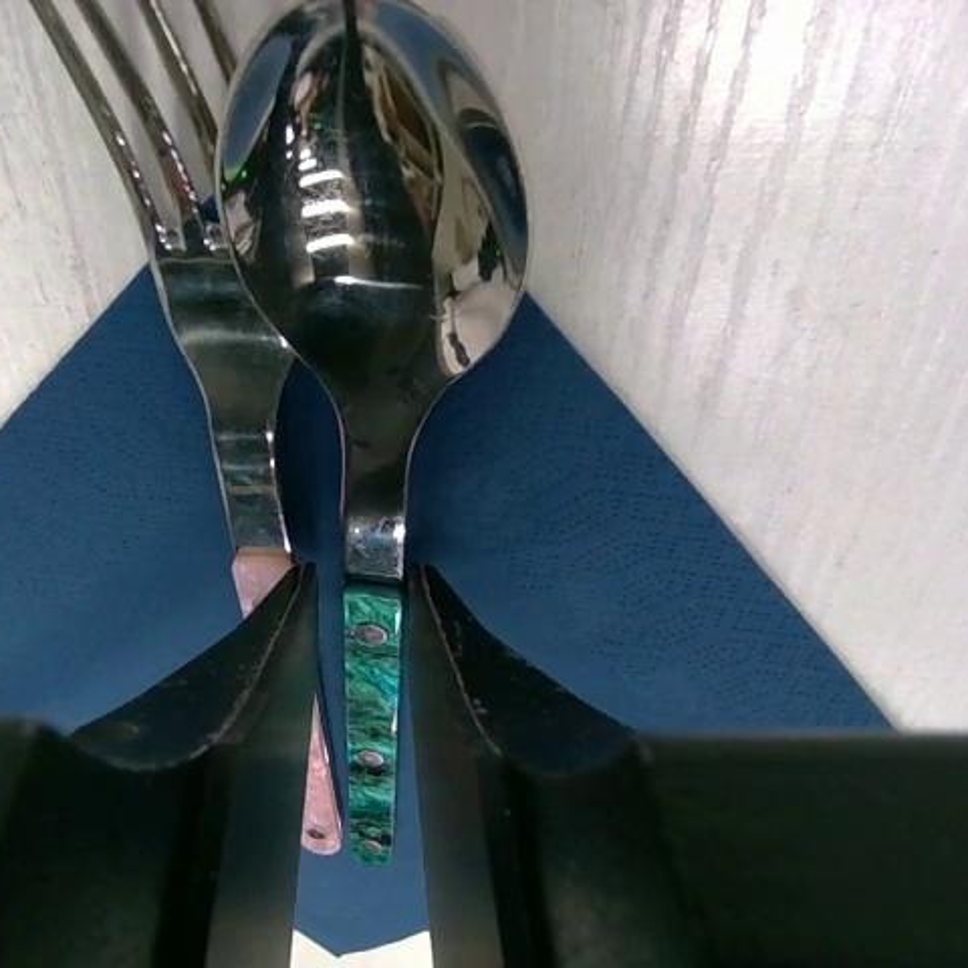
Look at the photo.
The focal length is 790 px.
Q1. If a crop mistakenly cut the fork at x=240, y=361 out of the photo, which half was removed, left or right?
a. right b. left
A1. b

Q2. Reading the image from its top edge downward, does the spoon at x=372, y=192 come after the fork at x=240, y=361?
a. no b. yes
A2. a

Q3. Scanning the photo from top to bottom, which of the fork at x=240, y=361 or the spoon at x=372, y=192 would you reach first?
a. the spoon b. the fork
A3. a

